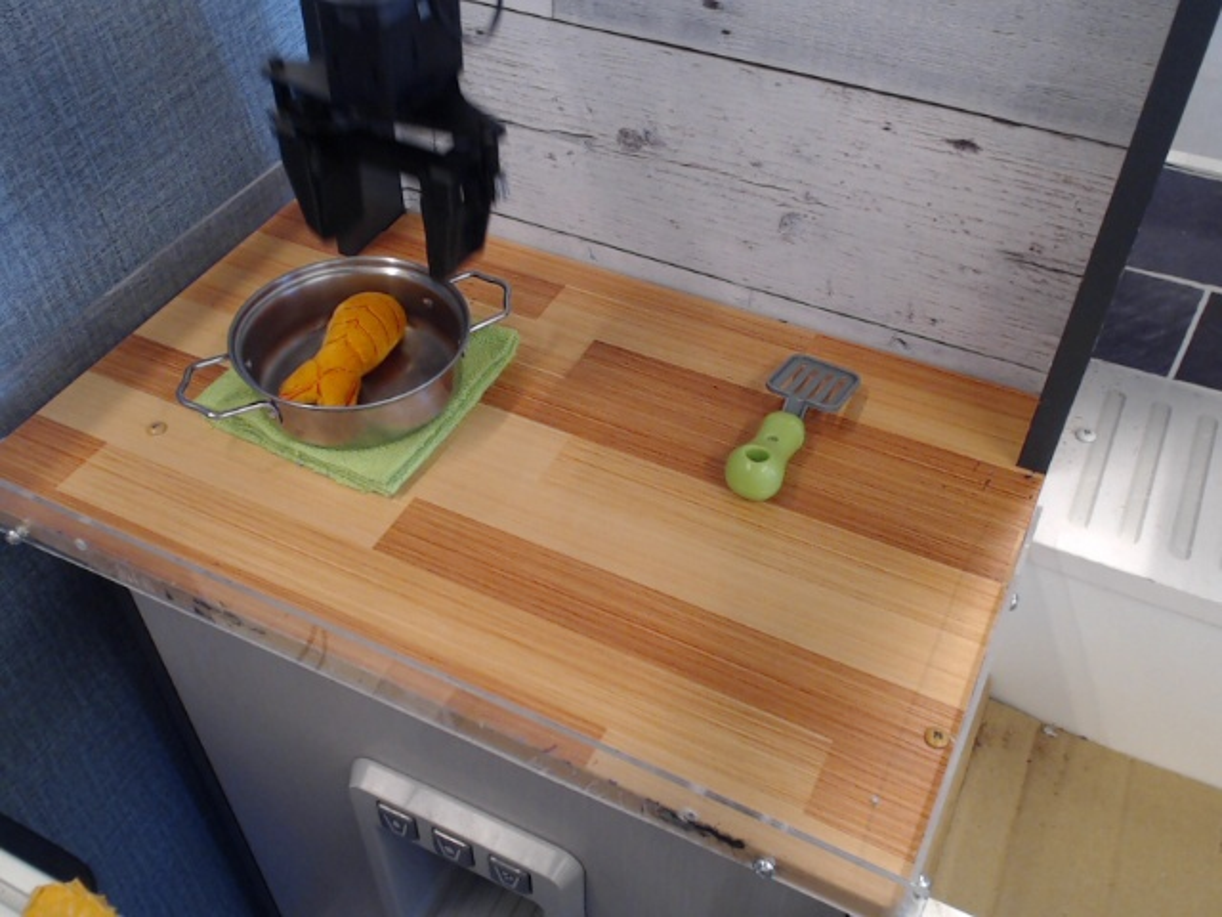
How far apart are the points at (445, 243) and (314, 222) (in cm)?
6.5
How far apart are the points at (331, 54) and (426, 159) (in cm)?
4.8
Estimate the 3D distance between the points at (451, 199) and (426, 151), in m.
0.026
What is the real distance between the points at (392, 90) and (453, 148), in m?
0.028
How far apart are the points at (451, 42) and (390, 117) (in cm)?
4.1
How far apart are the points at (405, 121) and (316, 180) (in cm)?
5.8
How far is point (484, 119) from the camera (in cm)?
41.0
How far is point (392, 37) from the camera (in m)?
0.393
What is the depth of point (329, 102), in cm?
41.9
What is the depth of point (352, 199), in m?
0.473
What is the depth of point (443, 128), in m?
0.405
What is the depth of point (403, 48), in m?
0.401
